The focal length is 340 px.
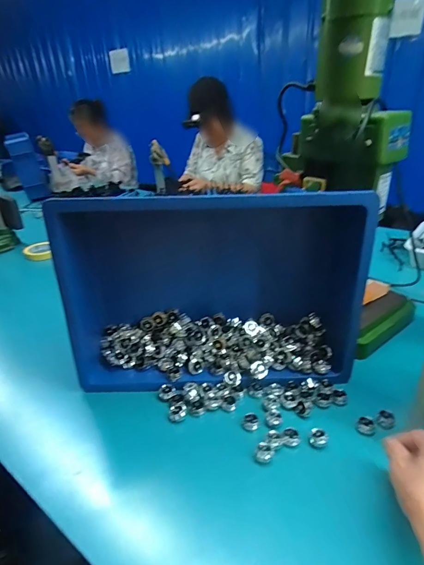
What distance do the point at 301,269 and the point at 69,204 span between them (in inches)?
16.72

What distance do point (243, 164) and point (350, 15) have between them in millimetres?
1183

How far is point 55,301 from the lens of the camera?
136.1 centimetres

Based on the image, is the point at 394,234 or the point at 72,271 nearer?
the point at 72,271

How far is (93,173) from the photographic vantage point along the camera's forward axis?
2564 mm

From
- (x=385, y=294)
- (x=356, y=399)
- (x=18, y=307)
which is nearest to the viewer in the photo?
(x=356, y=399)

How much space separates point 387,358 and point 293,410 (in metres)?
0.249

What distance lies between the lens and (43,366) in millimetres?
1463

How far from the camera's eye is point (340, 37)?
0.584 metres

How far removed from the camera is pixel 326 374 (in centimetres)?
56.3

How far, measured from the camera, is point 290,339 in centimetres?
60.4

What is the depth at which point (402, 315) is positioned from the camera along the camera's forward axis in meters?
0.704

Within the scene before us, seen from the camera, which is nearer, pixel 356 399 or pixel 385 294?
pixel 356 399

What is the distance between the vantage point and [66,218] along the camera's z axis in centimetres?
49.3

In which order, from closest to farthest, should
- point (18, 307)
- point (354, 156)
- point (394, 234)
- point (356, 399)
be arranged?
point (356, 399)
point (354, 156)
point (394, 234)
point (18, 307)

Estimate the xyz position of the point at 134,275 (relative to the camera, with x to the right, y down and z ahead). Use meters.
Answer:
(-0.143, -0.012, 0.624)

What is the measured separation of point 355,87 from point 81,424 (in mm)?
1478

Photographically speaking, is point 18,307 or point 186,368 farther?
point 18,307

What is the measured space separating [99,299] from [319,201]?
42.1 cm

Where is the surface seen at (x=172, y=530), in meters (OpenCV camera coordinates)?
(-0.112, 0.709, 0.965)

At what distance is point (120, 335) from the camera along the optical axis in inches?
23.83

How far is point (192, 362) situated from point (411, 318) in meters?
0.492

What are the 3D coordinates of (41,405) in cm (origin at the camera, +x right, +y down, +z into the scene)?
(-74.9, 54.0, 148.1)
